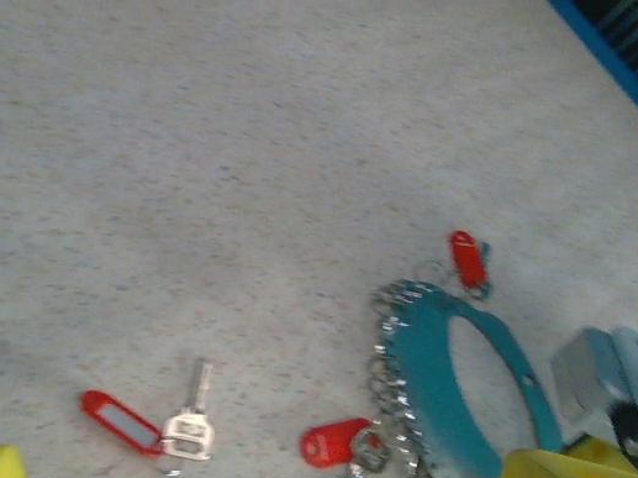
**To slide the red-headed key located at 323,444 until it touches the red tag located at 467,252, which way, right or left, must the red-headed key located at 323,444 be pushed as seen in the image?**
right

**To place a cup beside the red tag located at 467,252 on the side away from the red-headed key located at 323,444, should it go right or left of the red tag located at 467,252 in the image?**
right

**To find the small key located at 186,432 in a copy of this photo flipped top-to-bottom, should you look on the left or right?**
left

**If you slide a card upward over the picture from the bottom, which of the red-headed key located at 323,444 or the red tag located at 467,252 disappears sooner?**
the red-headed key

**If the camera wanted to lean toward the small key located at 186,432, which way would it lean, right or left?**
left

